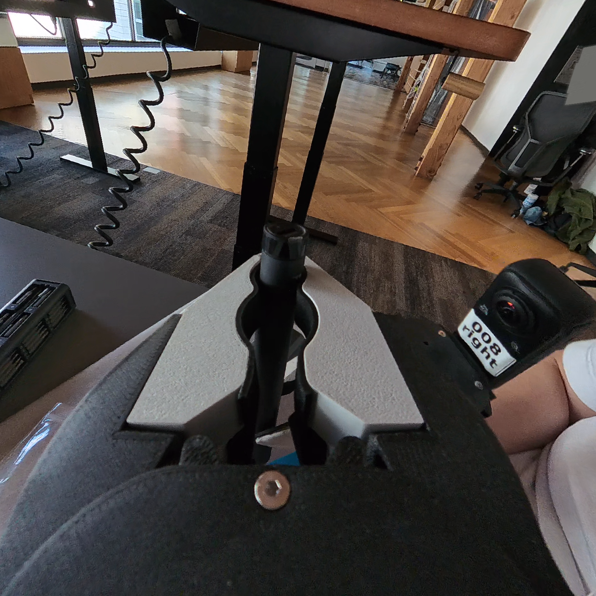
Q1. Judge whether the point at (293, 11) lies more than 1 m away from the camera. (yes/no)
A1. No.

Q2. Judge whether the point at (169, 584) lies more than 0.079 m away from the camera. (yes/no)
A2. No.

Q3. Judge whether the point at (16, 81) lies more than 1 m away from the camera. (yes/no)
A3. Yes.

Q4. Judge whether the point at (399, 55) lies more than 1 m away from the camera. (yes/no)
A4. No.

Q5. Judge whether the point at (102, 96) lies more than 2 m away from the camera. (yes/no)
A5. Yes.

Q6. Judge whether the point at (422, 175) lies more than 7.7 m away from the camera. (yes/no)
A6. No.

